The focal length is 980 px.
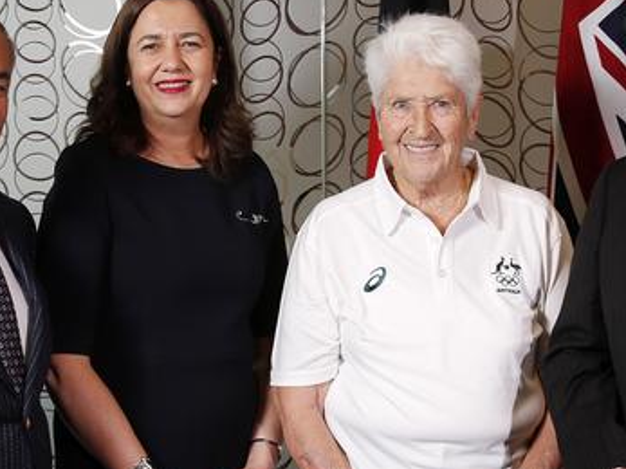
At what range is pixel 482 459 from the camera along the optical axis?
6.83 ft

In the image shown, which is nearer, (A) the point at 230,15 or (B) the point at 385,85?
(B) the point at 385,85

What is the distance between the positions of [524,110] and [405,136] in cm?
212

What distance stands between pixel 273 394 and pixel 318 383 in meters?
0.31

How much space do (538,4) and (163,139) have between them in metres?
2.17

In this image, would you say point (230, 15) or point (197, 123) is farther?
point (230, 15)

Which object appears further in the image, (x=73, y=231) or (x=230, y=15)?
(x=230, y=15)

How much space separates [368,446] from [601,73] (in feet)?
4.79

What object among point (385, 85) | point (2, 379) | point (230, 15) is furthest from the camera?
point (230, 15)

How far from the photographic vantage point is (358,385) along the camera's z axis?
2149 millimetres

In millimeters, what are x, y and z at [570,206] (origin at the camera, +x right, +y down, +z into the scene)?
(786, -85, 2969)

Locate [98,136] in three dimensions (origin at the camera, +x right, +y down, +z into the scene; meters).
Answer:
(-0.54, -0.25, 2.50)

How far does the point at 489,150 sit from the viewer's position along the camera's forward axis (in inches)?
164

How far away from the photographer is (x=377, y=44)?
222 centimetres

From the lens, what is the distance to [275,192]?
104 inches

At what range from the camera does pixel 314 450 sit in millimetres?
2174

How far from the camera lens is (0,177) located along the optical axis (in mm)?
4305

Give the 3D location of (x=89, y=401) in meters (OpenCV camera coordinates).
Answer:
(-0.53, 0.39, 2.33)

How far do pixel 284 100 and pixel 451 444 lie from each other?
2406 millimetres

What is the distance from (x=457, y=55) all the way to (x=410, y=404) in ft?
2.51

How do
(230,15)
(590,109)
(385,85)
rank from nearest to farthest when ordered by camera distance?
(385,85), (590,109), (230,15)

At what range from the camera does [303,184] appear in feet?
13.9

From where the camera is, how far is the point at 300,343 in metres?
2.22
